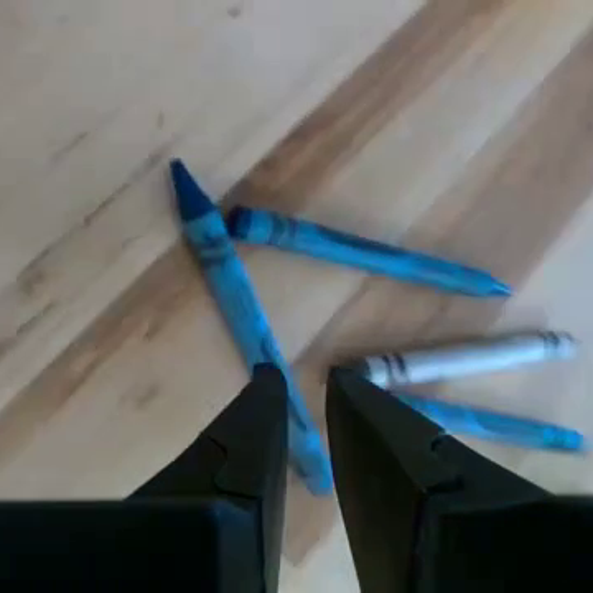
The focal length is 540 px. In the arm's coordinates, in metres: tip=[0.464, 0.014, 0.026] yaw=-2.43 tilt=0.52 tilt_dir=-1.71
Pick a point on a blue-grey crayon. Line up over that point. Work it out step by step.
Blue-grey crayon: pixel (229, 285)
Where the gripper would land: (256, 365)
Offset right in the picture ≈ -0.008 m
Offset up in the picture ≈ 0.020 m
Picture right, in the arm's axes = (cos(yaw), sin(yaw)) = (cos(-2.43), sin(-2.43)) = (-0.757, -0.653)
Picture up, in the arm's axes = (-sin(yaw), cos(yaw)) = (0.653, -0.757)
Move = offset right × picture right + offset up × picture up = -0.008 × (-0.757, -0.653) + 0.020 × (0.653, -0.757) = (0.019, -0.010) m
Goal = tip + move = (0.464, 0.014) + (0.019, -0.010) = (0.483, 0.004) m
Length of the move = √(0.019² + (-0.010)²) = 0.021 m
Lined up before moving (within 0.02 m)? 0.021 ≥ 0.02, so no
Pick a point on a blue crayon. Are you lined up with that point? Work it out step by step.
Blue crayon: pixel (519, 430)
Where the gripper would land: (256, 365)
Offset right in the picture ≈ 0.091 m
Offset up in the picture ≈ -0.027 m
Picture right, in the arm's axes = (cos(yaw), sin(yaw)) = (cos(-2.43), sin(-2.43)) = (-0.757, -0.653)
Picture up, in the arm's axes = (-sin(yaw), cos(yaw)) = (0.653, -0.757)
Move = offset right × picture right + offset up × picture up = 0.091 × (-0.757, -0.653) + (-0.027) × (0.653, -0.757) = (-0.087, -0.039) m
Goal = tip + move = (0.464, 0.014) + (-0.087, -0.039) = (0.377, -0.025) m
Length of the move = √((-0.087)² + (-0.039)²) = 0.095 m
Lined up (within 0.02 m)? 0.095 ≥ 0.02, so no
